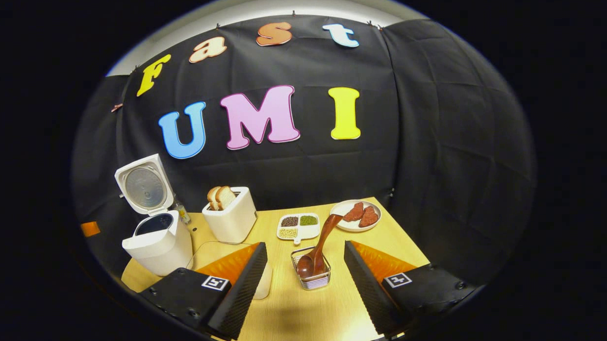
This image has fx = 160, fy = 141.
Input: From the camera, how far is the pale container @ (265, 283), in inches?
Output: 11.2 inches
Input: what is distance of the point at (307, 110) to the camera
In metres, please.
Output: 0.730 metres
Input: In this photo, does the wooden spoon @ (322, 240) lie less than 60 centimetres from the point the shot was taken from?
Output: yes
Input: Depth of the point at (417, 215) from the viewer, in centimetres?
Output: 72.6 centimetres
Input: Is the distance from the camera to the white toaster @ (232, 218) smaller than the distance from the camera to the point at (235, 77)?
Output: yes
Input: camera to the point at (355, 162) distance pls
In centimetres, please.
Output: 84.2 centimetres
